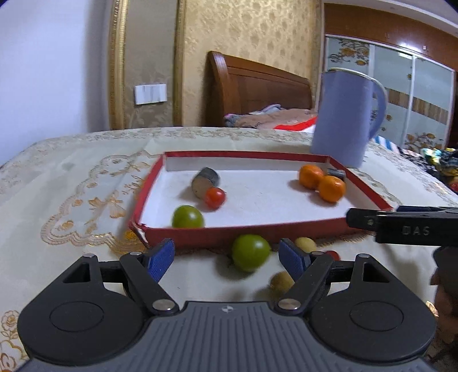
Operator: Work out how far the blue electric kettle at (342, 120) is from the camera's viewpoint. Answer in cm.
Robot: 41.6 centimetres
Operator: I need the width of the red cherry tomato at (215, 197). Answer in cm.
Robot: 2.6 centimetres
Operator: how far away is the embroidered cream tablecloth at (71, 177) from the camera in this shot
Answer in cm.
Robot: 31.4 centimetres
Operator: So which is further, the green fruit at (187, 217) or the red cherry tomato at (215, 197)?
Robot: the red cherry tomato
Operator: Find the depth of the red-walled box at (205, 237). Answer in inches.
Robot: 7.5 inches
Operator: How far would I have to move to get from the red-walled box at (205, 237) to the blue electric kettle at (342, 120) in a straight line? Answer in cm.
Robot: 41.2 centimetres
